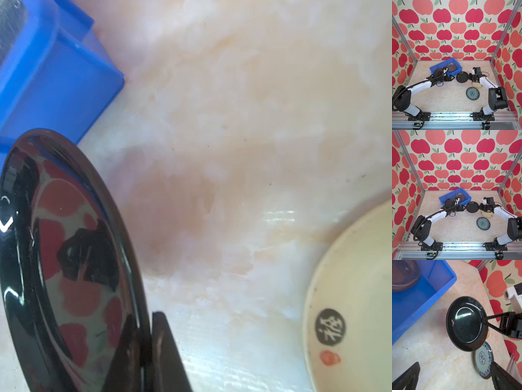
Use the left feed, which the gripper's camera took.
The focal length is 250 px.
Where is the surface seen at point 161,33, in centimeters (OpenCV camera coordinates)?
(-2.9, -12.5, 19.9)

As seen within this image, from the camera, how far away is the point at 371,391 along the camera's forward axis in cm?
15.5

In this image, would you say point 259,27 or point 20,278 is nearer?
point 20,278

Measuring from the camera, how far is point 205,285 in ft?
0.613

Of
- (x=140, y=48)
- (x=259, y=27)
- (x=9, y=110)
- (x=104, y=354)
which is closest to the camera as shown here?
(x=104, y=354)

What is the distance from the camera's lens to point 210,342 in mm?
186

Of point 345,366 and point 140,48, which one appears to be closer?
point 345,366

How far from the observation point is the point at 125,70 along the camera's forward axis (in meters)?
0.212

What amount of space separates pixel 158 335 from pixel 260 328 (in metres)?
0.114

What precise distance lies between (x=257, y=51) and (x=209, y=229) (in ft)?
0.381

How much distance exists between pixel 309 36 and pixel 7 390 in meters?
0.441

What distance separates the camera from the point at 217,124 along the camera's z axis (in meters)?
0.183

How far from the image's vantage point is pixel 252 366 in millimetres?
177

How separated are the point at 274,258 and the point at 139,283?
0.111 metres

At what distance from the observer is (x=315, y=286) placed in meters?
0.149

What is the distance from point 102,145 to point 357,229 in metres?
0.190

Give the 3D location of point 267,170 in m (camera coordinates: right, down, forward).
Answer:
(0.043, -0.016, 0.173)

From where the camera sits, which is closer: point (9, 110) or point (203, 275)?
point (9, 110)

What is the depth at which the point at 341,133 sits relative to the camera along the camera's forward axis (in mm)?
160

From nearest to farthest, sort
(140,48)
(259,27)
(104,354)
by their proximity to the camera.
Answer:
1. (104,354)
2. (259,27)
3. (140,48)

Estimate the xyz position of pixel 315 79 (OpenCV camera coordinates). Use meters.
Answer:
(0.068, -0.065, 0.163)

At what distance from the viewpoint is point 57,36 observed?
132 millimetres
